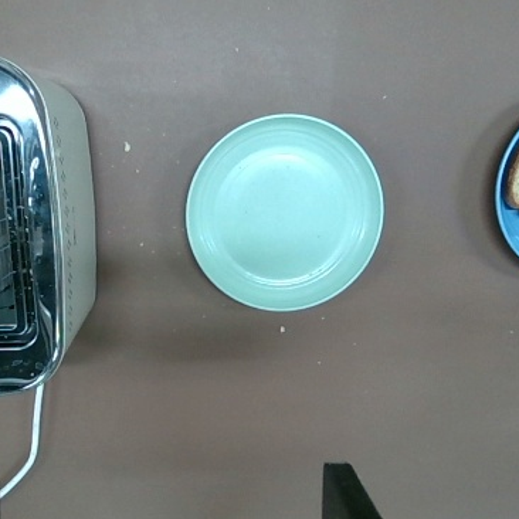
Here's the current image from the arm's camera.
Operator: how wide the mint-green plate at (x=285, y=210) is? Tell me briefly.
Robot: The span of the mint-green plate at (x=285, y=210) from edge to edge is 20.0 cm.
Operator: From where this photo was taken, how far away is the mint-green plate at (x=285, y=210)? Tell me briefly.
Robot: The mint-green plate at (x=285, y=210) appears at a camera distance of 56.9 cm.
